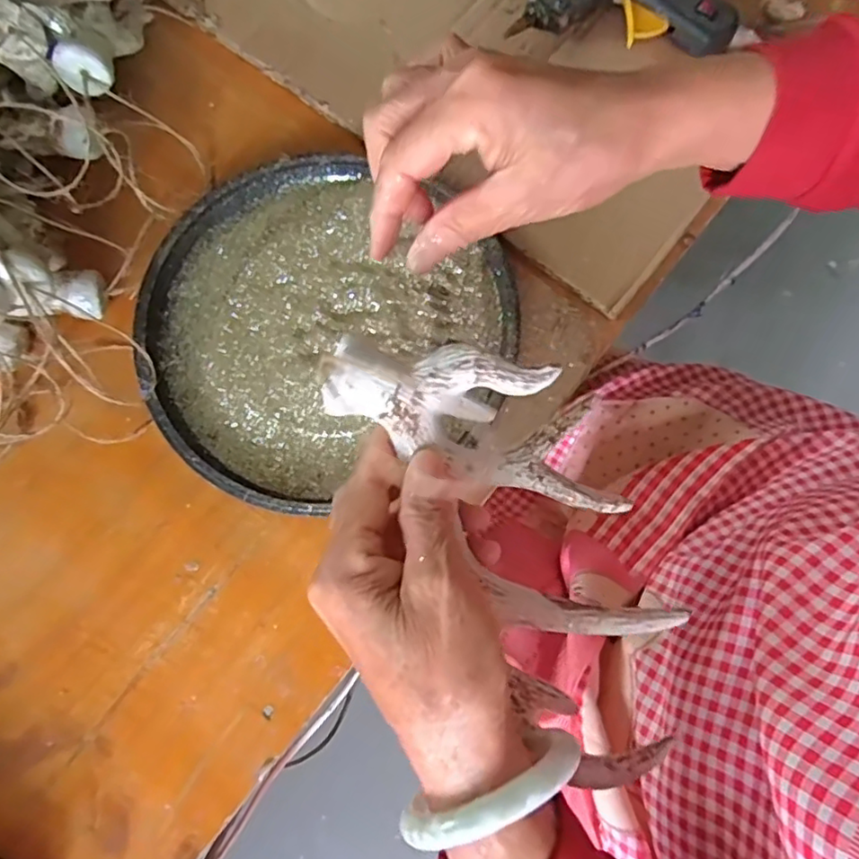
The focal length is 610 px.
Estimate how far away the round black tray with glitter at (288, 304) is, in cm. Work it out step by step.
Opposite edges: (202, 478), (495, 239)
Real size ≈ 23.6 cm
Apparent size = √((495 - 202)² + (478 - 239)²) = 378 px
Depth = focal length × real size / apparent size = 610 × 23.6 / 378 = 38.1 cm
